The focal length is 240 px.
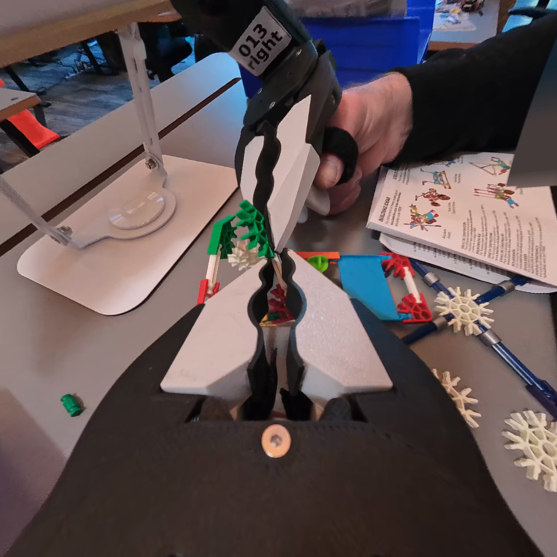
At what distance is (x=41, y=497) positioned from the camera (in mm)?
140

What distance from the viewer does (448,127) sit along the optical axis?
22.7cm

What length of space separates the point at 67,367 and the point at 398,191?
1.062 feet

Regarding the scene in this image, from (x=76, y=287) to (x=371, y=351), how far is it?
0.266m

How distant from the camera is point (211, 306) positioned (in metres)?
0.091

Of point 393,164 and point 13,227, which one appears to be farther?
point 13,227

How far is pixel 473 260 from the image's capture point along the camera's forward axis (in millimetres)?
206

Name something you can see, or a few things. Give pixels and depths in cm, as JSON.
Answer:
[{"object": "grey table", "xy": [89, 331], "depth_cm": 19.9}, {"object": "green connector", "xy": [253, 228], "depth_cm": 13.6}, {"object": "red connector", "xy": [278, 304], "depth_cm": 14.5}, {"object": "open booklet", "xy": [468, 216], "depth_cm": 20.6}, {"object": "white snowflake connector", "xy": [242, 257], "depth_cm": 15.5}, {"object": "blue panel", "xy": [365, 286], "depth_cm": 18.7}]

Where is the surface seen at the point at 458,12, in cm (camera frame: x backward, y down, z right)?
(-130.9, -147.6, 99.8)

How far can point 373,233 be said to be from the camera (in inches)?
9.30

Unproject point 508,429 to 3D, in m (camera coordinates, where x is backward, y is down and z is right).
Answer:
(-0.142, 0.091, 0.138)

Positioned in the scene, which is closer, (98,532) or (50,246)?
(98,532)

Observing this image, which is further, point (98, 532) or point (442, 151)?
point (442, 151)

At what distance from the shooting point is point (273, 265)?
129mm

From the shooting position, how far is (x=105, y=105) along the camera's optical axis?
2.699 meters

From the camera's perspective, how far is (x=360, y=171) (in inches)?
8.46

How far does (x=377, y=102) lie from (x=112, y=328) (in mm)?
290

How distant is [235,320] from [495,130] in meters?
0.325
